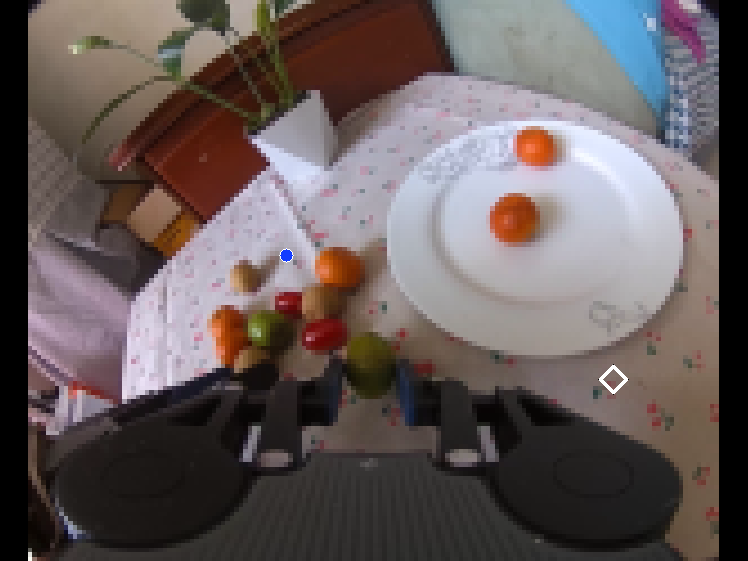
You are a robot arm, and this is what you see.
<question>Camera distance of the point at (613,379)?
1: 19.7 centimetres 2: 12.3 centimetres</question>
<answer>2</answer>
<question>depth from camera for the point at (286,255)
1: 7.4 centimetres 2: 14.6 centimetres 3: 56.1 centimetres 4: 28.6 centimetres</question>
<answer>4</answer>
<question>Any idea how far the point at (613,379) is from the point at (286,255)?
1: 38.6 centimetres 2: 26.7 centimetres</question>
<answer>2</answer>
